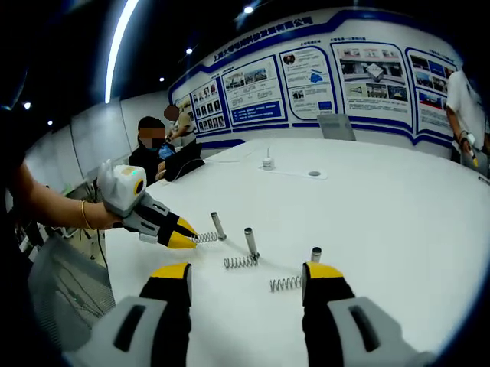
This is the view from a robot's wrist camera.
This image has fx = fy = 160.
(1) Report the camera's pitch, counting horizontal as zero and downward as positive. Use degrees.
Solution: 23
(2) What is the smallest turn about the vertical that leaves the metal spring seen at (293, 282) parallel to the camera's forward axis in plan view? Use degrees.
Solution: 84
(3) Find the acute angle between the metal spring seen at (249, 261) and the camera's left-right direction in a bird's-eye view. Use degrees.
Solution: 1
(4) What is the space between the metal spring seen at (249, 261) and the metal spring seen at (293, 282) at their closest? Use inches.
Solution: 1.7
